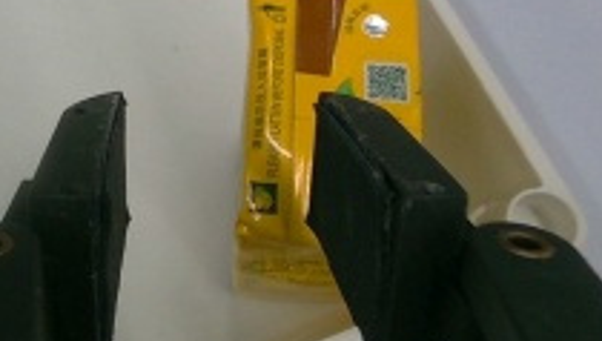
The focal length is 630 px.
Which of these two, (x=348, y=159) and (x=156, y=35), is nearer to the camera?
(x=348, y=159)

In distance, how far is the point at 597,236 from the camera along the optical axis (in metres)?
0.255

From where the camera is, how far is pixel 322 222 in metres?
0.103

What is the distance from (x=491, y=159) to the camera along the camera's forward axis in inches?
7.29

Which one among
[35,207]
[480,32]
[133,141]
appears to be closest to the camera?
[35,207]

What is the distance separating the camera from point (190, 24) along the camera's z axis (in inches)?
10.34

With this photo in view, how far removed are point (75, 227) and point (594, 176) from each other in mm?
235

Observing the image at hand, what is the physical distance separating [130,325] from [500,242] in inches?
7.01

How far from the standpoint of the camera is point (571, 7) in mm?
285

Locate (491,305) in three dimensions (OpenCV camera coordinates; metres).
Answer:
(0.019, 0.013, 0.068)

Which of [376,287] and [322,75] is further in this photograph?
[322,75]

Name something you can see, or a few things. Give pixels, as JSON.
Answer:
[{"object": "yellow carton", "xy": [331, 81]}]

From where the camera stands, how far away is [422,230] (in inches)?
3.03

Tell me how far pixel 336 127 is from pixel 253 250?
55mm

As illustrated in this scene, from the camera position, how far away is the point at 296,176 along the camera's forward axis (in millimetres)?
136

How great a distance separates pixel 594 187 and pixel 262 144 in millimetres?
169

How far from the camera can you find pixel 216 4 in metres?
0.267

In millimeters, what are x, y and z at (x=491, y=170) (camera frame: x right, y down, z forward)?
(52, 0, 186)
